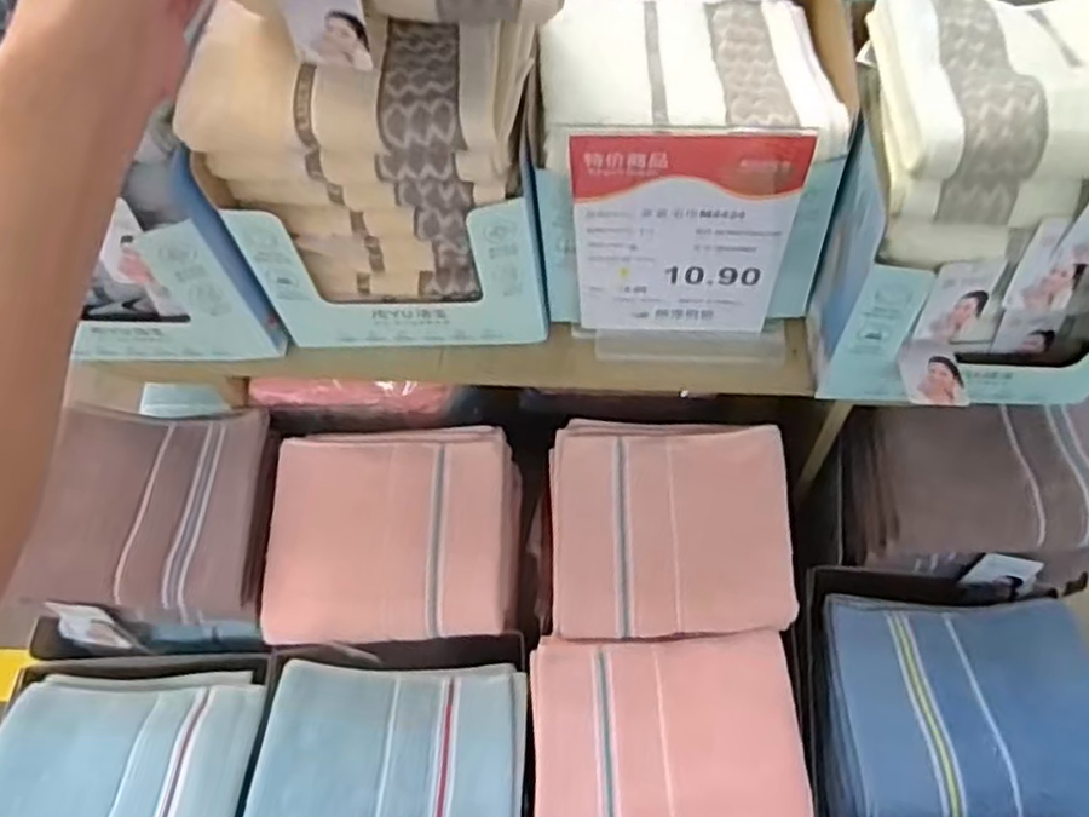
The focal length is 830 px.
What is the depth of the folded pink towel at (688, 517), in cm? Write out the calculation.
Edges: (550, 533), (791, 533)
Physical span ≈ 18.7 cm
Span in pixels = 791 − 550 = 241 px
Distance from the camera = focal length × physical span / span in pixels = 830 × 18.7 / 241 = 64.4 cm
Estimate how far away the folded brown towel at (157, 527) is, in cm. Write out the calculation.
Edges: (36, 518), (268, 518)
Physical span ≈ 18.5 cm
Span in pixels = 268 − 36 = 232 px
Distance from the camera = focal length × physical span / span in pixels = 830 × 18.5 / 232 = 66.2 cm
